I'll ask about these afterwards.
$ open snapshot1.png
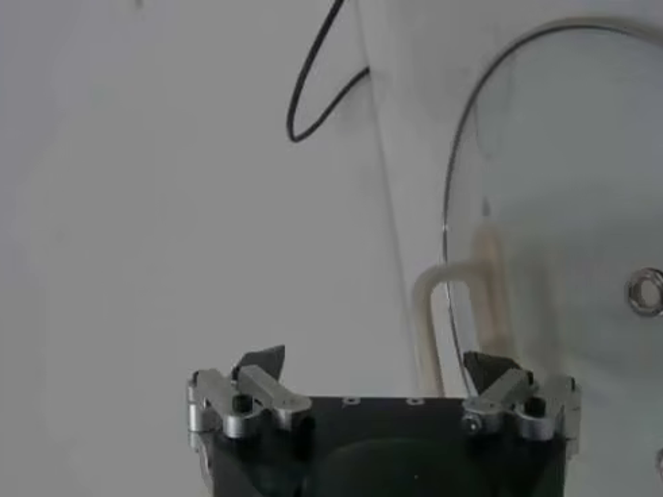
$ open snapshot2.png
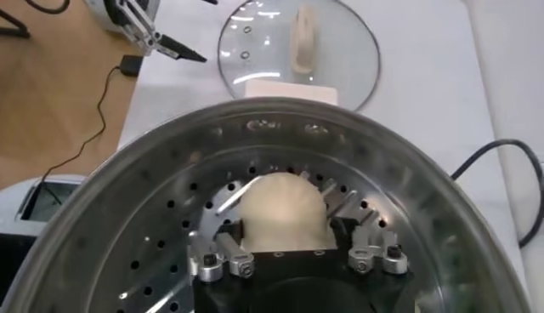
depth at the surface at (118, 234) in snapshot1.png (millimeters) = 523
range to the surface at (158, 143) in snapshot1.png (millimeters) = 532
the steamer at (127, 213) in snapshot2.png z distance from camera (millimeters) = 223
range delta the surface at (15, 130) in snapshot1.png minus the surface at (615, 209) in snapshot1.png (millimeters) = 354
